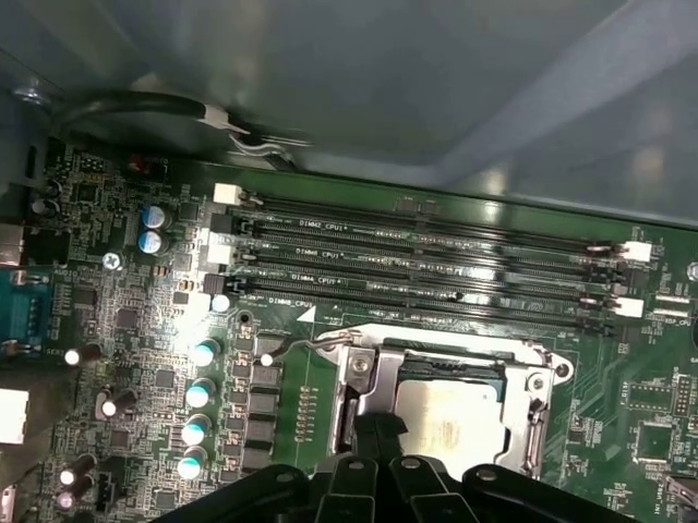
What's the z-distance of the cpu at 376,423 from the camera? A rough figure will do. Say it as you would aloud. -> fifteen centimetres
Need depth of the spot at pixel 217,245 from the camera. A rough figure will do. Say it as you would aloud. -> fourteen centimetres
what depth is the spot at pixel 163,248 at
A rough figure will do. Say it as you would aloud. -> sixteen centimetres
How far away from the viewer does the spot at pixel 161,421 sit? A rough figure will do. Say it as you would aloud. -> sixteen centimetres
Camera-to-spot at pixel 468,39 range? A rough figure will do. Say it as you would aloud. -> seven centimetres
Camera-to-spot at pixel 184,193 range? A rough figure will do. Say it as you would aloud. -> sixteen centimetres
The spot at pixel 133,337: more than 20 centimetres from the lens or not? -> no
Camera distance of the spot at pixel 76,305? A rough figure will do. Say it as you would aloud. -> sixteen centimetres
